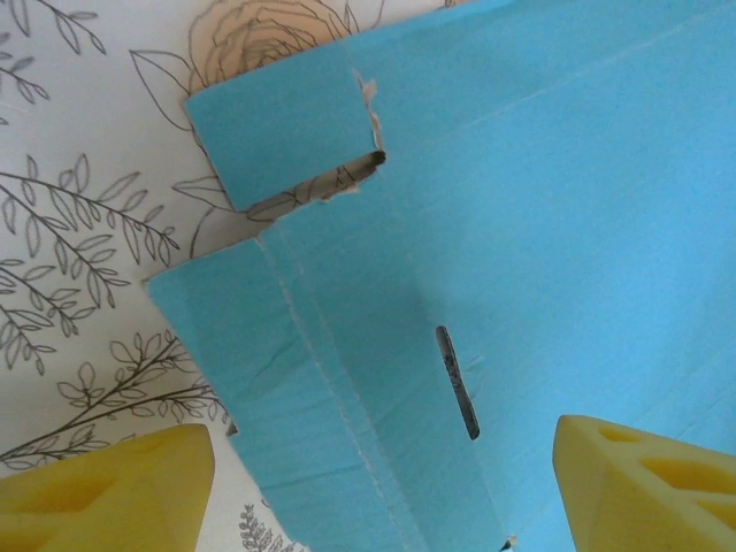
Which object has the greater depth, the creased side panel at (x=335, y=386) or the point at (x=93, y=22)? creased side panel at (x=335, y=386)
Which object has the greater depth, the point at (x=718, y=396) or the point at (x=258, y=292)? point at (x=718, y=396)
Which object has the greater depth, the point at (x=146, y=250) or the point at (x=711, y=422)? point at (x=711, y=422)
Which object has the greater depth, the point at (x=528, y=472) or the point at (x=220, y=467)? point at (x=528, y=472)
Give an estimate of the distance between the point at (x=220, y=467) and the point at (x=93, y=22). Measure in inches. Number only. 3.8
